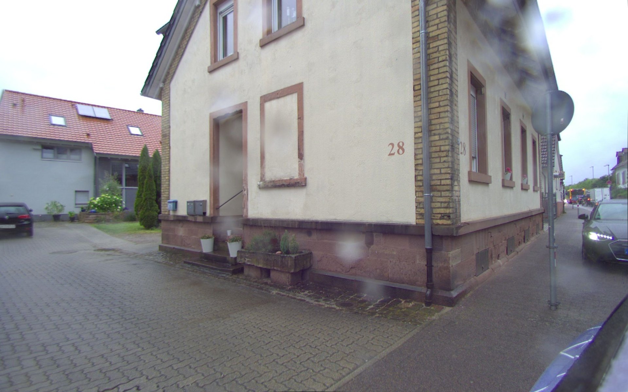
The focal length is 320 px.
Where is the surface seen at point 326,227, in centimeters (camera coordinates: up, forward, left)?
(-63, 610, -31)

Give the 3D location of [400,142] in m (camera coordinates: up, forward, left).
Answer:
(0.77, 5.23, -1.47)

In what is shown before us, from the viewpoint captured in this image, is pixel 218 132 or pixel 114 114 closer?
pixel 218 132

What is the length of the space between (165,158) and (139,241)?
15.9 feet

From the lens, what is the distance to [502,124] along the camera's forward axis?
25.3 ft

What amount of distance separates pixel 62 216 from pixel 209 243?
72.7 feet

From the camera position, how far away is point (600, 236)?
269 inches

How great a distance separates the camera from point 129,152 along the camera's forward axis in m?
25.8

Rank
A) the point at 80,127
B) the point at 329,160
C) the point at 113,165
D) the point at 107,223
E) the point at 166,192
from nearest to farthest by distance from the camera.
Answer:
the point at 329,160 < the point at 166,192 < the point at 107,223 < the point at 80,127 < the point at 113,165

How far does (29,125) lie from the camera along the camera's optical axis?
2332 cm

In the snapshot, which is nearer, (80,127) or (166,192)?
(166,192)

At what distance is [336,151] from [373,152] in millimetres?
787

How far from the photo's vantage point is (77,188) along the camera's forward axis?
81.0 feet

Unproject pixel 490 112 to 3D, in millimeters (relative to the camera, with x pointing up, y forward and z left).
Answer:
(1580, 6684, -3711)

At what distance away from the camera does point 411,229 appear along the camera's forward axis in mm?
4973

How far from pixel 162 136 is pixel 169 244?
3.40 m

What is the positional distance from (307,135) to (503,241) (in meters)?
4.87

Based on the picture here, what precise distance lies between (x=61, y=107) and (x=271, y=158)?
2882cm

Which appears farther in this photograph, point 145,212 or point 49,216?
point 49,216

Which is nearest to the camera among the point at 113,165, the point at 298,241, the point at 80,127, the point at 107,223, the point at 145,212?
the point at 298,241

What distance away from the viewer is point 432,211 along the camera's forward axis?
4807 millimetres

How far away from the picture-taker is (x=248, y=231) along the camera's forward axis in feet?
25.2

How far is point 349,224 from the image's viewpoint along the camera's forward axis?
5747mm
